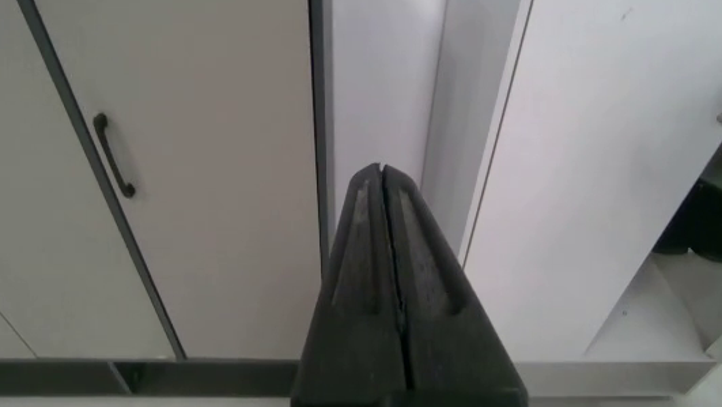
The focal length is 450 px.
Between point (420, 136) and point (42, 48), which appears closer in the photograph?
point (42, 48)

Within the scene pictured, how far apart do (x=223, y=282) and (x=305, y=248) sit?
0.421 feet

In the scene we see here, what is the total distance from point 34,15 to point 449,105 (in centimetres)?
44.8

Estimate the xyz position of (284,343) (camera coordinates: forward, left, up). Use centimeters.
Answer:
(67.9, 11.6, -21.4)

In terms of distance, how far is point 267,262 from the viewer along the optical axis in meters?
0.554

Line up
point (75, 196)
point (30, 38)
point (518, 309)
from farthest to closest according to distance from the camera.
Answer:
point (518, 309)
point (75, 196)
point (30, 38)

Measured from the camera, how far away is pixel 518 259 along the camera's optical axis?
1.838 ft

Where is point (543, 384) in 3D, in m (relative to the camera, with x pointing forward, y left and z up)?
(0.808, -0.325, -0.323)

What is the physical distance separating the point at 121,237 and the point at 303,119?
27.9 centimetres

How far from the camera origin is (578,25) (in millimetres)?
367

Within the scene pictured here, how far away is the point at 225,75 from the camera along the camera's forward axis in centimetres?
39.3

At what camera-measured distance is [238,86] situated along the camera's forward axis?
0.400 metres

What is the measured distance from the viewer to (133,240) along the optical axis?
20.79 inches

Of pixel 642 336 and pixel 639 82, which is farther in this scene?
pixel 642 336

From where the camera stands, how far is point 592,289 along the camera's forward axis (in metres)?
0.606

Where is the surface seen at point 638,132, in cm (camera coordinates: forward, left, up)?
(43.9, -26.9, 6.9)

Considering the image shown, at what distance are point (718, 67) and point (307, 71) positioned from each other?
35.9 centimetres

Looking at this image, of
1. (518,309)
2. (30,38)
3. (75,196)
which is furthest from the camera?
(518,309)

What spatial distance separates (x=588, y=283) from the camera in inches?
23.57

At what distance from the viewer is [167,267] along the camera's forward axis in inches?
22.05

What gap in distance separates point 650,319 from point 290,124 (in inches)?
28.63

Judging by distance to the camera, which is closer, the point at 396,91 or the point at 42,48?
the point at 42,48

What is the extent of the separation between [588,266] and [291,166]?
39.4 centimetres
